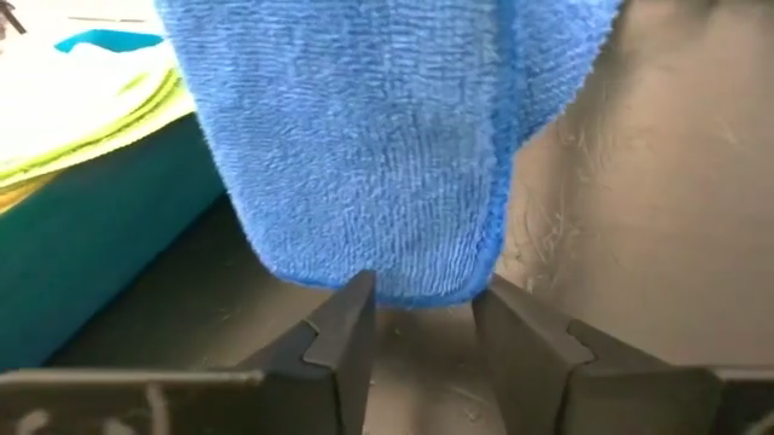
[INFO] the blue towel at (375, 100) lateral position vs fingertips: Left by 1.3 cm
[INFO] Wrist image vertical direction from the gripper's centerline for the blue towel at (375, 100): Up
